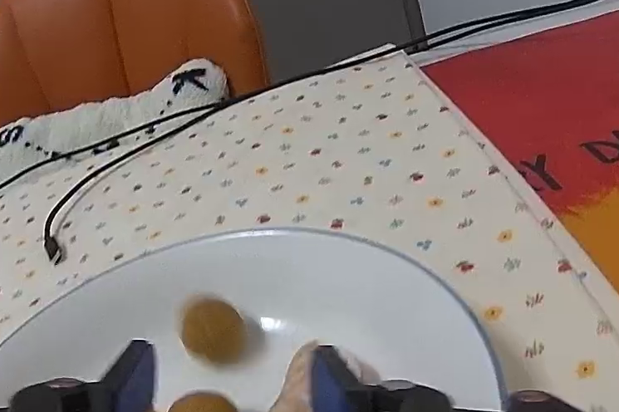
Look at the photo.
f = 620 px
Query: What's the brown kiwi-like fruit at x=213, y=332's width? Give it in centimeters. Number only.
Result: 2.9
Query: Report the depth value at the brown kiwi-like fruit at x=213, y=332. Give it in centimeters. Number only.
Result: 24.6
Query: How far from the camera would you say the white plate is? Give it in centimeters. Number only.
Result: 23.2
